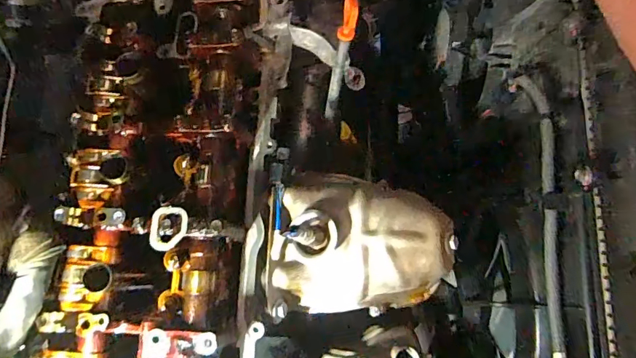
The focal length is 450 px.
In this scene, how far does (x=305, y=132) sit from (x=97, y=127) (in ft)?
0.78

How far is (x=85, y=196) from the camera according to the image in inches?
16.90

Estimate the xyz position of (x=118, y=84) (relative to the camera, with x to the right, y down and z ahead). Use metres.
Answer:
(-0.199, -0.095, 0.454)

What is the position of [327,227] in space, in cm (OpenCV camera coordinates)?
(0.9, 4.5, 42.3)

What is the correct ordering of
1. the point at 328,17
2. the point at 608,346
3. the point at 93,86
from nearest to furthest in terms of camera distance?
the point at 608,346 → the point at 93,86 → the point at 328,17

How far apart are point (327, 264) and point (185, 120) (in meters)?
0.19

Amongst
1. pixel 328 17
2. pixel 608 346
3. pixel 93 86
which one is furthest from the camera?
pixel 328 17

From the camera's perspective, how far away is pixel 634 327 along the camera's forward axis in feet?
1.13

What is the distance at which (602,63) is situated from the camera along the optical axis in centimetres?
40.4

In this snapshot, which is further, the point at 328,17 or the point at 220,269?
the point at 328,17

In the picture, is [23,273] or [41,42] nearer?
[23,273]

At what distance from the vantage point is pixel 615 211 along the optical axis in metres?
0.37

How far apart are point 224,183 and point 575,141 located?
326 millimetres

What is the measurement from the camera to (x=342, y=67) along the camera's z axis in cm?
45.4

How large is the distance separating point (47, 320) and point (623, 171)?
50.8 centimetres

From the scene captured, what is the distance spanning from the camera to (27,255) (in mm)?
384

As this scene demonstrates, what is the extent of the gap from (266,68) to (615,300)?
37.1 cm

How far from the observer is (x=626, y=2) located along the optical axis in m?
0.26

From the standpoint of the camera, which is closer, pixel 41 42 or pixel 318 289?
pixel 318 289

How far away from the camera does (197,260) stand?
15.41 inches

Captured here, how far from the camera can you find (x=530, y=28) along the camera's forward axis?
19.09 inches

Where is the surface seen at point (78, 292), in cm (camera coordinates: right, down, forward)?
(-21.8, 10.3, 41.3)

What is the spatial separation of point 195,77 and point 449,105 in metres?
0.36
